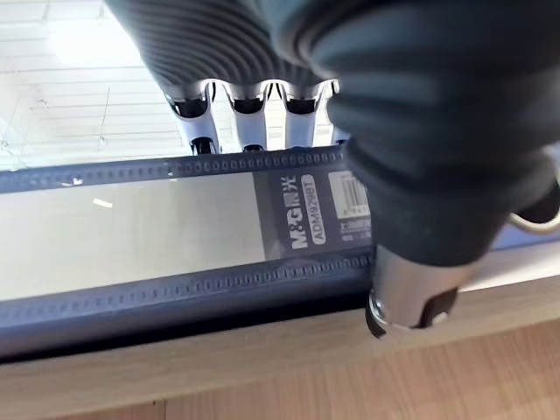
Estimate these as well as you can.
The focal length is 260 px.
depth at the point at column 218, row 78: 0.09 m
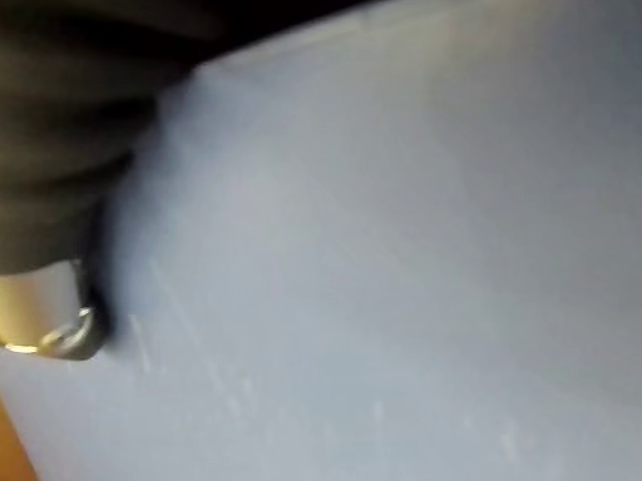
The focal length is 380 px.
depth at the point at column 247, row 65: 0.06 m
